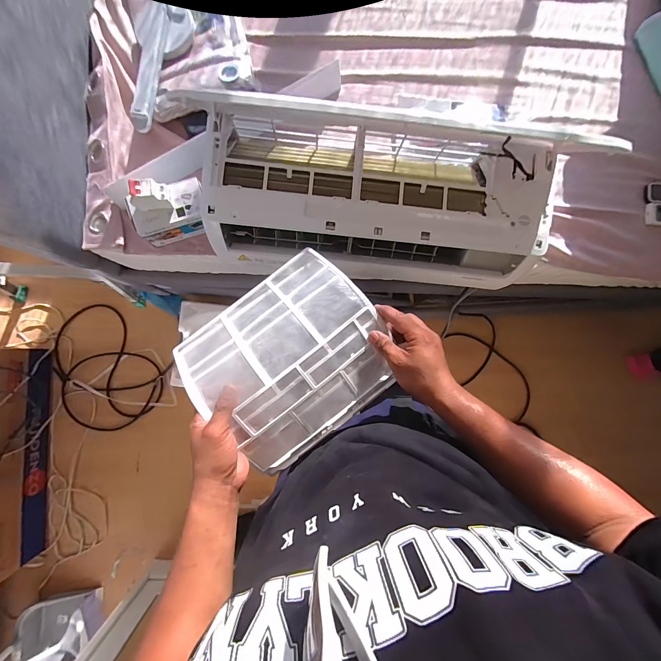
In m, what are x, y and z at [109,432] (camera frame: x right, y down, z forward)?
(-0.905, 0.417, 1.301)

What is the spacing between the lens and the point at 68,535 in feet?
4.116

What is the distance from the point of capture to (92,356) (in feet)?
4.341

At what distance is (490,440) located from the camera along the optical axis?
388 millimetres

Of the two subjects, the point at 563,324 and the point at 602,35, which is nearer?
the point at 602,35

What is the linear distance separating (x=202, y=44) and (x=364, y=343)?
2.967 feet

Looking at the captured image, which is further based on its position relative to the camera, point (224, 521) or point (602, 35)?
point (602, 35)

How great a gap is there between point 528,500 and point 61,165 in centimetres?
109.3

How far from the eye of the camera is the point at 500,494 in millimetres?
341

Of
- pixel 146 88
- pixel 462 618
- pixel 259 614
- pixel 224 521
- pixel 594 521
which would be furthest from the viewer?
pixel 146 88

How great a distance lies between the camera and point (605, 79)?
88.1 centimetres

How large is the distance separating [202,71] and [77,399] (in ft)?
4.114

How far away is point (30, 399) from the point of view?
3.942 feet

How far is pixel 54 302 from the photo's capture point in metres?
1.331

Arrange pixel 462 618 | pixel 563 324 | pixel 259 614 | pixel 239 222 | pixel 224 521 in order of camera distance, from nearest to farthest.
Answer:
pixel 462 618 → pixel 259 614 → pixel 224 521 → pixel 239 222 → pixel 563 324

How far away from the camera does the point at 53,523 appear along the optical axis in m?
1.249

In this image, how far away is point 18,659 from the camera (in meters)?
1.133

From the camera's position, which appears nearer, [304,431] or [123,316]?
[304,431]

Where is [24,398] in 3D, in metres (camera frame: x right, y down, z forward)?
(-1.134, 0.253, 1.179)

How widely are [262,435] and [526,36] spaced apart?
1220 millimetres

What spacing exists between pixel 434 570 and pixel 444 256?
0.685 m

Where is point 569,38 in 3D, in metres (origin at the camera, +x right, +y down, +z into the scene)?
(0.662, -0.808, 0.881)

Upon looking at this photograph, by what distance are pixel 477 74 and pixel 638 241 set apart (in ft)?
2.166
